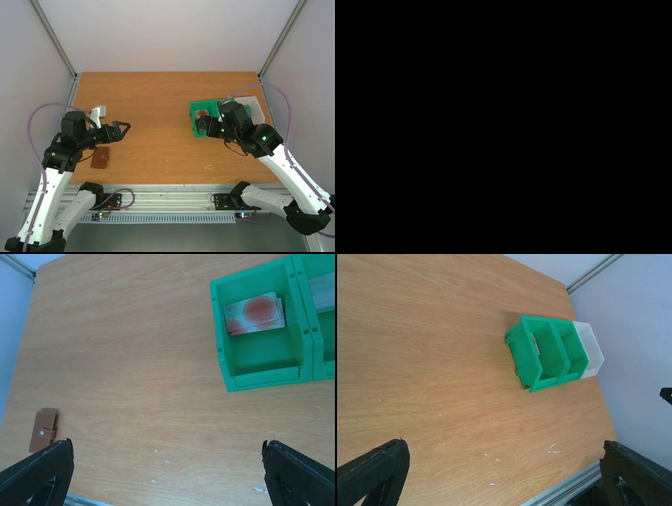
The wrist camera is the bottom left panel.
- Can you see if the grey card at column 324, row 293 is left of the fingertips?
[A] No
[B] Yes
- [A] No
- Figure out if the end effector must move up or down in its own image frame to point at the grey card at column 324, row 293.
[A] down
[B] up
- [B] up
